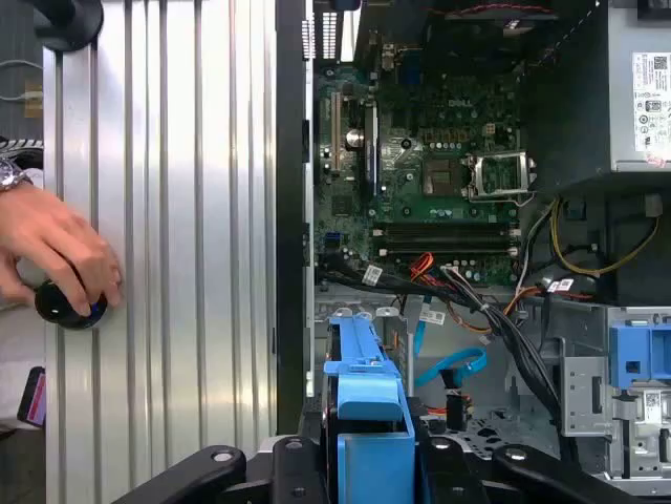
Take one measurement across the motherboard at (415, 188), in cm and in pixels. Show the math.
True size ≈ 20.2 cm
Opposite edges: (411, 261), (423, 82)
Apparent size = √((423 − 411)² + (261 − 82)²) = 179 px
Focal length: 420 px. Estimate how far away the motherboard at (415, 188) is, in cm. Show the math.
Depth = focal length × true size ÷ apparent size = 420 × 20.2 ÷ 179 = 47.4 cm
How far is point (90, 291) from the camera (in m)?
0.42
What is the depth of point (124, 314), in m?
0.47
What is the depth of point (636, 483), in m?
0.32
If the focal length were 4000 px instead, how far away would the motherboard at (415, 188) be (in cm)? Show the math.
Depth = focal length × true size ÷ apparent size = 4000 × 20.2 ÷ 179 = 451.4 cm
